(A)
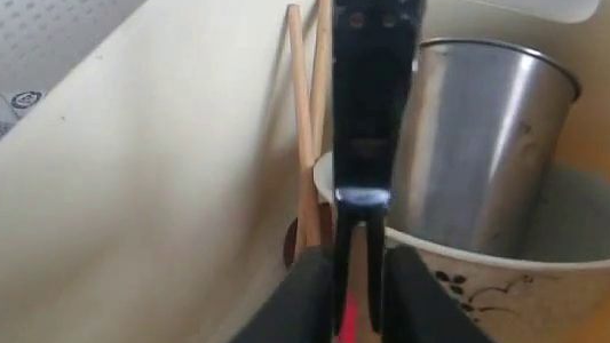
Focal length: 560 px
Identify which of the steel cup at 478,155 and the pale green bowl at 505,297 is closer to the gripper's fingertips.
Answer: pale green bowl
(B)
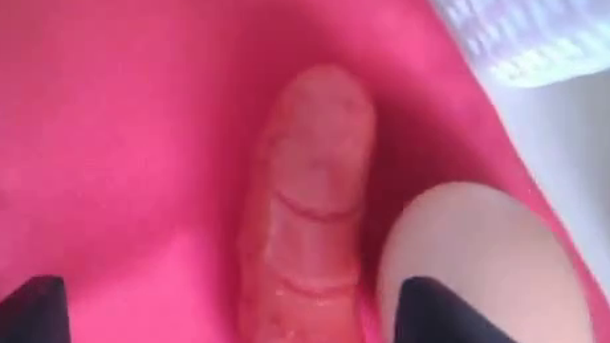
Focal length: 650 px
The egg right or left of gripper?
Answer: right
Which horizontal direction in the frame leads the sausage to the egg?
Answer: right
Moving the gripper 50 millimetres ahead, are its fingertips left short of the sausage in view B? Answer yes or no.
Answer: no
